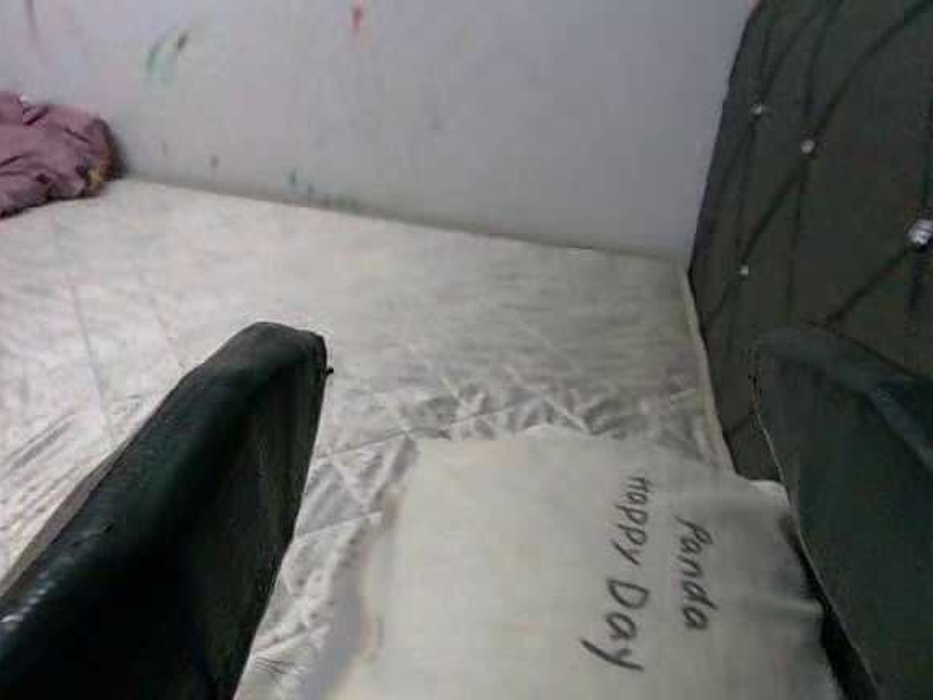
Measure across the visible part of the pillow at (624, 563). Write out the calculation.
True size ≈ 28.0 cm
Edge pixels: (365, 563), (799, 563)
Apparent size = 799 - 365 = 434 px
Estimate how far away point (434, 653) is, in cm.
32.8
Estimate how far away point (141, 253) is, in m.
1.094
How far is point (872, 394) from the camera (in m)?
0.076
